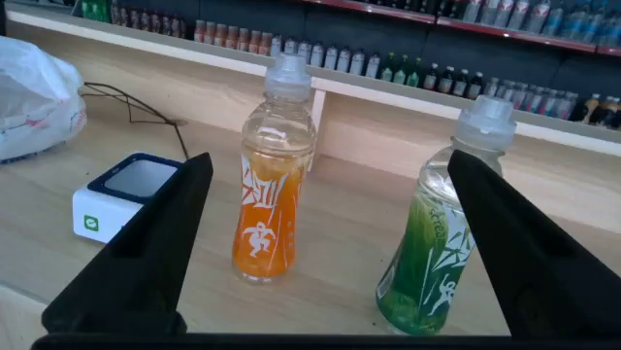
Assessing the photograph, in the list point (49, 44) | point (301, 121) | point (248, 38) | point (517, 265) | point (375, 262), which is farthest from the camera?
point (248, 38)

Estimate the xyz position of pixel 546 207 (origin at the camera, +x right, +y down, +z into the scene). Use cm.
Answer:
(45.4, 6.2, 59.4)

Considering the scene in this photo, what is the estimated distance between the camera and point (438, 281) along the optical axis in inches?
10.61

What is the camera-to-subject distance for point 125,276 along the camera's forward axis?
6.9cm

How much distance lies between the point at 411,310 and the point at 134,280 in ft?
0.910

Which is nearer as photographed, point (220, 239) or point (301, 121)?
point (301, 121)

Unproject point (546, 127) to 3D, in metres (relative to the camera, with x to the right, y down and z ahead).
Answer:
(0.357, -0.070, 0.467)

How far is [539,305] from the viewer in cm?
7.6

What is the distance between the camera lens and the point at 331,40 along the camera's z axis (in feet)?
6.474

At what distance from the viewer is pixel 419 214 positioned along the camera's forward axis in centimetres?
26.2

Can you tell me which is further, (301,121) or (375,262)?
(375,262)

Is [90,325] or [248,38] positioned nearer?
[90,325]

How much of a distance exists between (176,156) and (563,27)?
190.5 centimetres

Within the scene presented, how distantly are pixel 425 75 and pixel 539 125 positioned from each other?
4.719ft

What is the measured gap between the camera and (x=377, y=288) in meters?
0.330

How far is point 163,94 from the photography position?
0.773m

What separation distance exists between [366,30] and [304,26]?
1.289ft

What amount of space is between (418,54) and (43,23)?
174.1 cm

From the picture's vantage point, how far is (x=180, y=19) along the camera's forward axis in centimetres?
197.6

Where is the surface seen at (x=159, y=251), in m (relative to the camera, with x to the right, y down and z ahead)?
(-0.037, 0.019, 0.078)

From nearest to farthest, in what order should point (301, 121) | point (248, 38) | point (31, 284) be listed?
point (301, 121) → point (31, 284) → point (248, 38)

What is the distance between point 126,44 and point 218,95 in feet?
0.670

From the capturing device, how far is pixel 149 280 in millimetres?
72
